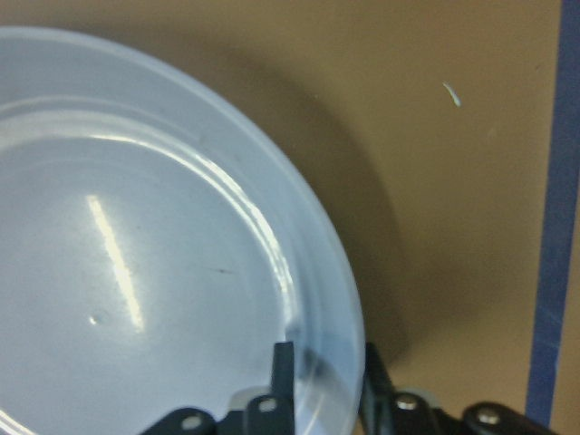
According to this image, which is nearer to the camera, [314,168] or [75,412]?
[314,168]

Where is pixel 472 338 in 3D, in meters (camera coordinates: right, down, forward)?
(0.065, 0.044, 0.152)

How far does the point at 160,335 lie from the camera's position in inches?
6.30

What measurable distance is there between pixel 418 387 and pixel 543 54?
0.396 feet

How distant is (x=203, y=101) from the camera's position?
13.5 centimetres

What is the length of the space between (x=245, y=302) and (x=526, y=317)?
100mm

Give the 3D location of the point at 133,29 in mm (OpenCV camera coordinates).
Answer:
(-50, -59, 132)

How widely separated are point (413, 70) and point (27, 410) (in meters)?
0.199

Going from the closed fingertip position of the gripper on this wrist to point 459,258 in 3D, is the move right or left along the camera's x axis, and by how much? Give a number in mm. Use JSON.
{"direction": "right", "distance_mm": 45}

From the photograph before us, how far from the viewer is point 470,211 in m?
0.139

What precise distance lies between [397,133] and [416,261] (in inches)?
1.74

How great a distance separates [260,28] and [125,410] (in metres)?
0.153

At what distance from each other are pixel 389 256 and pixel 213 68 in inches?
3.36

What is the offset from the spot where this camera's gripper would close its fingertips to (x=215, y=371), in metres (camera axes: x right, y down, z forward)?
(-0.041, 0.001, 0.002)

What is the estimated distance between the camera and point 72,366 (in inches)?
6.59

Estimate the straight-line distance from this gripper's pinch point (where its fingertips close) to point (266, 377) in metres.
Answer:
0.021

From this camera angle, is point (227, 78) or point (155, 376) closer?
point (227, 78)

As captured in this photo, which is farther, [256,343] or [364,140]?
[256,343]

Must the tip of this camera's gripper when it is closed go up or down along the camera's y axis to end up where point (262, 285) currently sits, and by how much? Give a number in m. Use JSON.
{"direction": "up", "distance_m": 0.033}

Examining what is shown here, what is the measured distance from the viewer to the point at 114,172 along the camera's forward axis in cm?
14.6

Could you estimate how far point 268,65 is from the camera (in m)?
0.132

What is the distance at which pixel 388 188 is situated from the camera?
0.139m

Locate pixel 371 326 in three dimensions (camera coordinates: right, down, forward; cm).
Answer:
(2.9, 4.0, 15.4)

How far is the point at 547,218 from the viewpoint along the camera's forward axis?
137mm

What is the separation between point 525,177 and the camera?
0.134 metres
